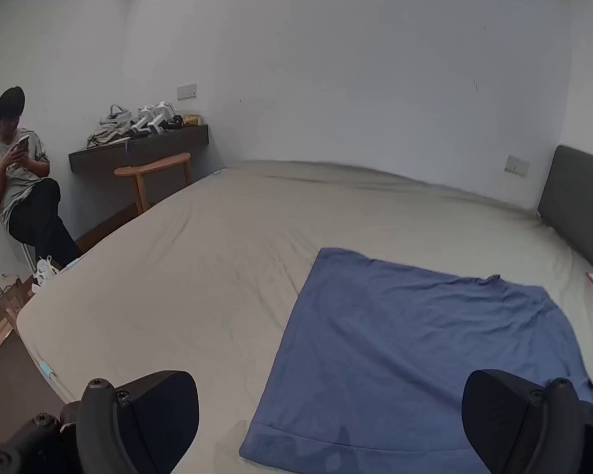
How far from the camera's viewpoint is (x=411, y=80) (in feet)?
3.46

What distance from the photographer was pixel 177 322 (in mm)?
409

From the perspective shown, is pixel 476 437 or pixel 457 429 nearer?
pixel 476 437

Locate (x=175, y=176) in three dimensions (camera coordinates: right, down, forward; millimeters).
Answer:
(-719, -364, 1334)

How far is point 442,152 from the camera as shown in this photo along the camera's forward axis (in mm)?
1173

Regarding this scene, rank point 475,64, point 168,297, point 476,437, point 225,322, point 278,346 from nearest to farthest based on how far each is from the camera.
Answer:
point 476,437 < point 278,346 < point 225,322 < point 168,297 < point 475,64

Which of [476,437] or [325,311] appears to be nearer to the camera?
[476,437]

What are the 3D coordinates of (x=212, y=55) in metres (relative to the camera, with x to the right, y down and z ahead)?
(-0.579, -1.170, 1.265)

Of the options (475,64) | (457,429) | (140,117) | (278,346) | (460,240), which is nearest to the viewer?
(457,429)

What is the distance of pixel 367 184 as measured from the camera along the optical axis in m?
1.14

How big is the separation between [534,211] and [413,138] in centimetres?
96.5

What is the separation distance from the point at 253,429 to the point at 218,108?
1670 millimetres

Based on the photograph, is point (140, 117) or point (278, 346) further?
point (140, 117)

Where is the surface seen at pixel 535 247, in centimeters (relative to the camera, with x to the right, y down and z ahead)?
(96.3, 2.3, 66.9)

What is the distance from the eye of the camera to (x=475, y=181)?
117.3cm

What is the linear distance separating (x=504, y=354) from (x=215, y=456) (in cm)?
51.4

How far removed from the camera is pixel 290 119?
1351mm

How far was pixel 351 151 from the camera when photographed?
1.34 m

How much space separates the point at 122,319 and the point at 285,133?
1.30 m

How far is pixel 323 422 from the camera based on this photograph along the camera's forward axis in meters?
0.26

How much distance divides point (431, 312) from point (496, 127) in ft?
4.27

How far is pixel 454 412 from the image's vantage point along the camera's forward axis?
0.24 metres

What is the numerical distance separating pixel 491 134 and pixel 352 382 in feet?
4.88
